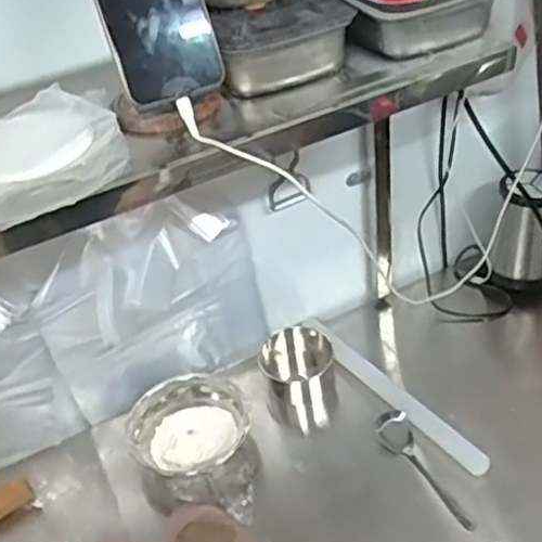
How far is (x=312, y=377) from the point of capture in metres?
0.933

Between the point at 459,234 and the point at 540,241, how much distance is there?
0.424 feet

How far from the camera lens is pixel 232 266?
89.1 centimetres

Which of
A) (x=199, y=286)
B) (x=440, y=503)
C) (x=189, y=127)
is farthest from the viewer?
(x=199, y=286)

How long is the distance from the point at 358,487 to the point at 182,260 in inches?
13.00

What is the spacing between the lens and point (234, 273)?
2.952ft

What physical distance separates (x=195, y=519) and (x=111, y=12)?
547mm

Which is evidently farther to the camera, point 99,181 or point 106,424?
point 106,424

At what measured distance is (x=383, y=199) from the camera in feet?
3.113

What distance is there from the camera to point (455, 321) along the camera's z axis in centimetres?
101.8

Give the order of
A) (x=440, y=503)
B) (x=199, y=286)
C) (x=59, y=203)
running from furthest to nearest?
(x=199, y=286) → (x=440, y=503) → (x=59, y=203)

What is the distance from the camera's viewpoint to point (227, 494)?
843 millimetres

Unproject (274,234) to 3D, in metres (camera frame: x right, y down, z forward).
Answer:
(0.006, -0.054, 1.059)

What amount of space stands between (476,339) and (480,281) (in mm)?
85

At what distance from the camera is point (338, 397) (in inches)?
38.12

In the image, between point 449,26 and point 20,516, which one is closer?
point 449,26

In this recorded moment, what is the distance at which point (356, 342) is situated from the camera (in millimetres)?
1085

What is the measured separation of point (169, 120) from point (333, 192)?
0.372m

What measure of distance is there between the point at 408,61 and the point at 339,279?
49.8cm

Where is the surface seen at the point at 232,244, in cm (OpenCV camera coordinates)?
(-4.6, -3.2, 87.0)

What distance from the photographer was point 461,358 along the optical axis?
104.7cm

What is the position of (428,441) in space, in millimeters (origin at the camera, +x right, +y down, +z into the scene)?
(185, 200, 841)
